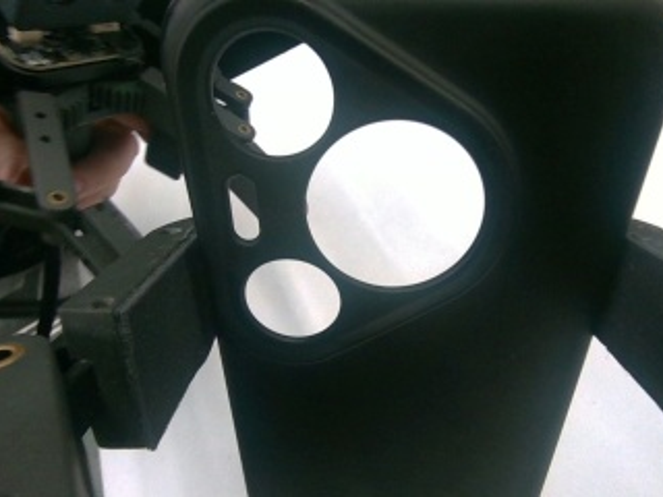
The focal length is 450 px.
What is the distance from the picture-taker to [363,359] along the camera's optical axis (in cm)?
9.4

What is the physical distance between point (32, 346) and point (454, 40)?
79 millimetres

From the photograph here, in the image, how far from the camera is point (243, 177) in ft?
0.272

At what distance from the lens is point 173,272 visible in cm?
8.1

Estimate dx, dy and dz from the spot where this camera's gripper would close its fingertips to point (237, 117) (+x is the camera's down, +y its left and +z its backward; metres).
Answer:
(-0.065, 0.059, -0.092)

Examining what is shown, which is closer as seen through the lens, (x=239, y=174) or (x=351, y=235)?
(x=239, y=174)

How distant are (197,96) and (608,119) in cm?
7.0

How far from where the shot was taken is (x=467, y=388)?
0.095 m

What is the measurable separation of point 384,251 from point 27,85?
19.2 centimetres

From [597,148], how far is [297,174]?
5.3cm

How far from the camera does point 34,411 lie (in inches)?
2.29

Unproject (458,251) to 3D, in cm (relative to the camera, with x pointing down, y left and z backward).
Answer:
(0.2, -7.7, -26.5)

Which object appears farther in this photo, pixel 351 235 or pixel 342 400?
pixel 351 235

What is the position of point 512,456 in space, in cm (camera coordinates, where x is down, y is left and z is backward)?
(4.9, -4.3, -10.2)

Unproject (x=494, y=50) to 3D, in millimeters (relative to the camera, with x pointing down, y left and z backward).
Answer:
(-32, -26, -70)

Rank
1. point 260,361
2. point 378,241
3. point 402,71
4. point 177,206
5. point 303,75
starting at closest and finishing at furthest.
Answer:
point 402,71
point 260,361
point 378,241
point 177,206
point 303,75

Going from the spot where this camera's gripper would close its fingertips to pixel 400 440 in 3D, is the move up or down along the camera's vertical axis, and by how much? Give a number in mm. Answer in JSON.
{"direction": "down", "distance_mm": 37}

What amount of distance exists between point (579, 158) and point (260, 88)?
416 mm

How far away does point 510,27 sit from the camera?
69 millimetres

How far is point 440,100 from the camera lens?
74mm

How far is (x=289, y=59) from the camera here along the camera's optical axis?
47.1 cm

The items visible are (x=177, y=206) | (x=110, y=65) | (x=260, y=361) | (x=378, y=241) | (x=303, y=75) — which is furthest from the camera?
(x=303, y=75)

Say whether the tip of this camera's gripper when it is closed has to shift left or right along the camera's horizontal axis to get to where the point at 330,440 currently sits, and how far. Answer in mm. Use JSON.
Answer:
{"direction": "left", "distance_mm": 18}

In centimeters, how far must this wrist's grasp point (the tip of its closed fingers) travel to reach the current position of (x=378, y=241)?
17.9

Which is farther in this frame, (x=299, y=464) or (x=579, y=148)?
(x=299, y=464)

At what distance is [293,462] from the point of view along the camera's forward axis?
0.106 metres

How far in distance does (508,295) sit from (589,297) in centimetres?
1.6
